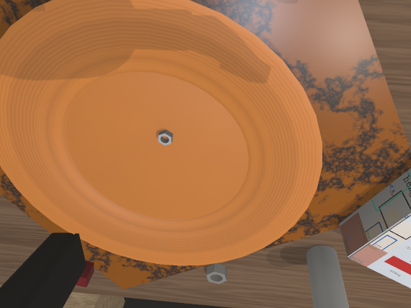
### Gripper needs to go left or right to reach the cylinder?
right

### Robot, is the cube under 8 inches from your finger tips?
no

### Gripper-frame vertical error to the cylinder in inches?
6.0 down

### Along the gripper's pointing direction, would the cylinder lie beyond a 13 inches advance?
no

